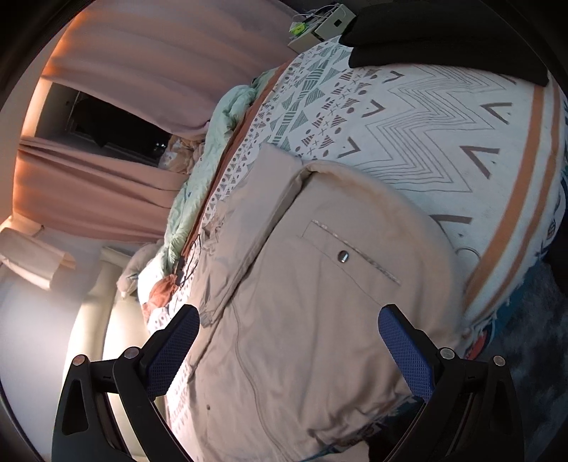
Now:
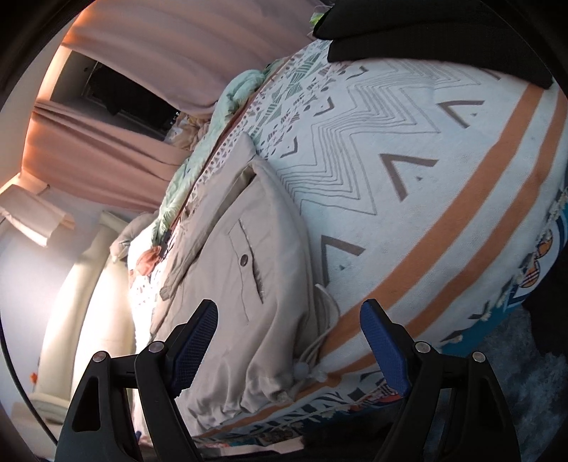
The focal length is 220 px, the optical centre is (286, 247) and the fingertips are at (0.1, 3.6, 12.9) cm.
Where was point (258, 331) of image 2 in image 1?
[413, 309]
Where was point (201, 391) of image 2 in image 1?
[335, 399]
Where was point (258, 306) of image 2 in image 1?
[393, 289]
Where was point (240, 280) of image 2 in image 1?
[346, 275]
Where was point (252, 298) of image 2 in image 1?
[379, 285]
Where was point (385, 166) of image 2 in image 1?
[468, 155]
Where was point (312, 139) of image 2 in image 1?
[376, 138]
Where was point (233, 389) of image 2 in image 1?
[390, 377]
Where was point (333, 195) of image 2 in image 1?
[426, 182]
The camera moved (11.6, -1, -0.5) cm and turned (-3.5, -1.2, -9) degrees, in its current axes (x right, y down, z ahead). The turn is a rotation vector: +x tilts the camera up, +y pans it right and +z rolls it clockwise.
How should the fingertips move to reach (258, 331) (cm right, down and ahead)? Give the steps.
Match in image 1: (413, 309)
Lens distortion: too large to triangulate
Depth ≈ 15.6 cm
Right of the camera ≈ -2.1 cm
Down from the camera ≈ 6.3 cm
Offset = (right, down, depth) - fingertips = (-2.1, 6.3, 15.6) - (0.1, 3.6, 12.9) = (-2.2, 2.7, 2.7) cm
Would closing now pinch that exact spot? no
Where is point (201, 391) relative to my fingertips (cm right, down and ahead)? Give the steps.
Match in image 1: (335, 399)
Lens distortion: too large to triangulate
Depth ≈ 19.2 cm
Right of the camera ≈ -9.4 cm
Down from the camera ≈ 15.8 cm
Offset = (right, down, depth) - fingertips = (-9.4, 15.8, 19.2) - (0.1, 3.6, 12.9) = (-9.5, 12.2, 6.3) cm
Would closing now pinch that exact spot? no
